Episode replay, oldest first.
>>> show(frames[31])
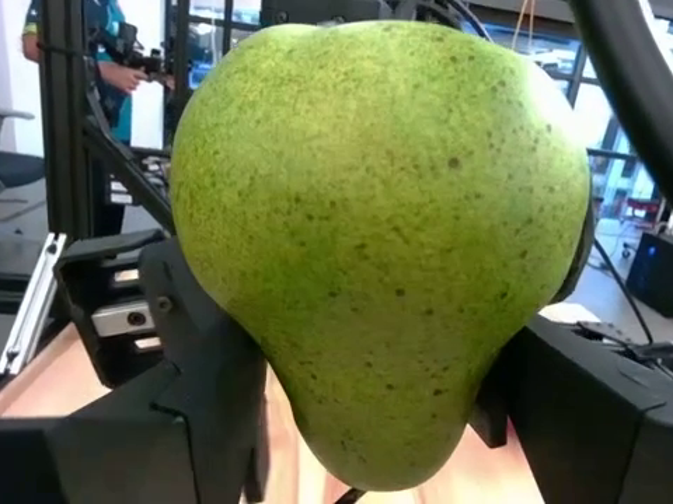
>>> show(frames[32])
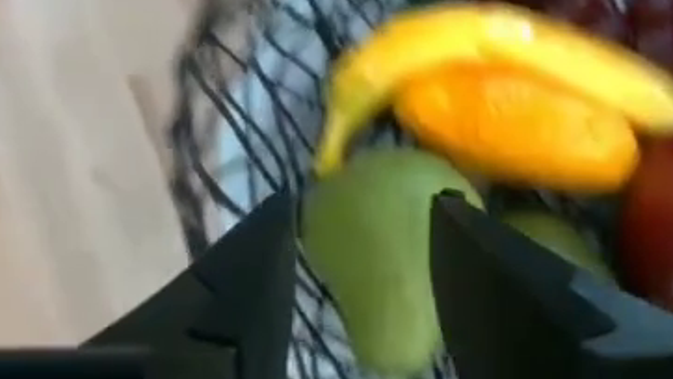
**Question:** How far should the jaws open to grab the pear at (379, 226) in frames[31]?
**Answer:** approx. 7.1 cm

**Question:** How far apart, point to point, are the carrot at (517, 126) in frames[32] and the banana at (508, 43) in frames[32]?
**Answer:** approx. 4.0 cm

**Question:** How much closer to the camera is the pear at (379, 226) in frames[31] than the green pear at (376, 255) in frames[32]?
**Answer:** 16.7 cm

